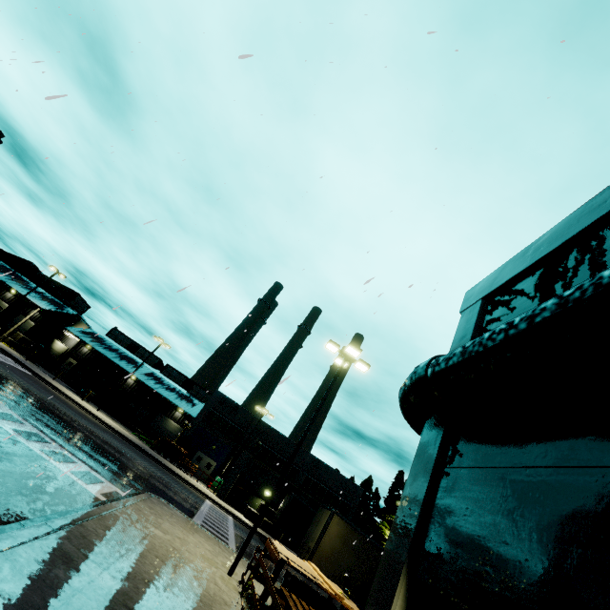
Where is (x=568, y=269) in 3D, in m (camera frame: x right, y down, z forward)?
(5.58, -0.76, 6.45)

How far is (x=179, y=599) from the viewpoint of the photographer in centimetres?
694

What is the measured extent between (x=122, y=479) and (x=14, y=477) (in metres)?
7.98

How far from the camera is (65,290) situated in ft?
158

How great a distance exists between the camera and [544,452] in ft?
14.9

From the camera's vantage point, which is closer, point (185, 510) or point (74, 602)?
point (74, 602)

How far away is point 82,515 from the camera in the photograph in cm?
760

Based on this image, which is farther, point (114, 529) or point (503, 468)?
point (114, 529)

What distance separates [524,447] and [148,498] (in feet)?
48.2

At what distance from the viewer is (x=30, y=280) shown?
155ft

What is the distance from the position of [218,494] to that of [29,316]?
32939mm

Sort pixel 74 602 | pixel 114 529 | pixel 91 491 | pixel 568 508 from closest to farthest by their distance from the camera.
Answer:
pixel 568 508
pixel 74 602
pixel 114 529
pixel 91 491

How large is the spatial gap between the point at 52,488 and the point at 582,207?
615 inches

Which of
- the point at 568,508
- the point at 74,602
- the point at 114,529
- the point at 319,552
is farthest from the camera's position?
the point at 319,552

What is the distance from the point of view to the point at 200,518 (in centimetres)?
1836

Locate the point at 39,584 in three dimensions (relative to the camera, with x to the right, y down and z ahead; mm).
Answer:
(-3991, 4206, 4586)

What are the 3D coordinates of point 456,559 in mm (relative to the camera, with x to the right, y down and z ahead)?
(2417, 4063, 4879)

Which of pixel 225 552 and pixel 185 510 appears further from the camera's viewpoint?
pixel 185 510

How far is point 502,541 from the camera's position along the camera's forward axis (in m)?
4.34

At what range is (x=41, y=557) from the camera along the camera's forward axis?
5195 mm

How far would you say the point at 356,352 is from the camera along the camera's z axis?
14.7 m

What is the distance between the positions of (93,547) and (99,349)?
46.7 meters

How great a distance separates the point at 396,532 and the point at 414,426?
2594 mm
